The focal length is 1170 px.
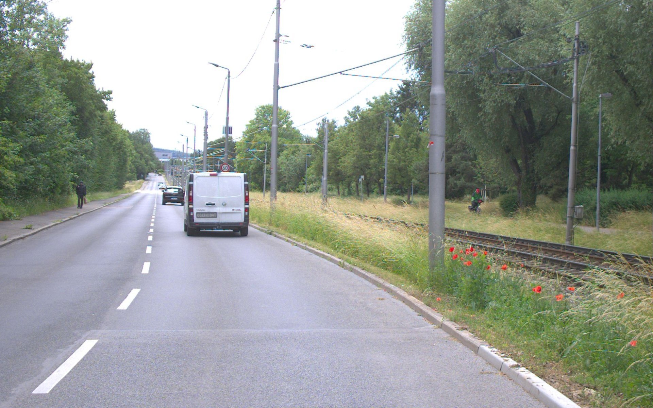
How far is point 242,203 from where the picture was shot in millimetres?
34224

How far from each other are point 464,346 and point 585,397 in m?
3.22

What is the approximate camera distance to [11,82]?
136 ft

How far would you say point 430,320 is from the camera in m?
13.4

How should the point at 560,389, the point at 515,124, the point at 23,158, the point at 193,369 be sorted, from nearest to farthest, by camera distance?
the point at 560,389 < the point at 193,369 < the point at 23,158 < the point at 515,124

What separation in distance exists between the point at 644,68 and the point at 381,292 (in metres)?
35.0

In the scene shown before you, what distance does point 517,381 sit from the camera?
909cm

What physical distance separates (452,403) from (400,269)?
39.4 ft

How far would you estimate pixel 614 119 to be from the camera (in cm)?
6373

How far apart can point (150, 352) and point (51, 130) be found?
45504 millimetres

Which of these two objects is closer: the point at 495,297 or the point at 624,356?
the point at 624,356

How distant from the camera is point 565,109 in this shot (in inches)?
2819

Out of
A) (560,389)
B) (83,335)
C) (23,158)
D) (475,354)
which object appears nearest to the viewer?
(560,389)

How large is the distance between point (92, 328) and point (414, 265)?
728 centimetres

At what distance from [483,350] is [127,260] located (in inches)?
550

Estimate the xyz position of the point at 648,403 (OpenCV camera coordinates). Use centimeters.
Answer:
(222, 138, 798)

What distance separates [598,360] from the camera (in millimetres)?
9131

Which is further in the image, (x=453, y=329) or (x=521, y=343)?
(x=453, y=329)

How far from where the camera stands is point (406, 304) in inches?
597

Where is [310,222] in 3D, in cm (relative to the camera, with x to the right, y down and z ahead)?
(-41, 66, 3447)

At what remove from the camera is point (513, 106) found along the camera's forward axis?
227 feet

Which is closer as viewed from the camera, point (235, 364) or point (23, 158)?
point (235, 364)

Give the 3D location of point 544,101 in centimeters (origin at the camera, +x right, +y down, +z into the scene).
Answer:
(1300, -574, 6871)
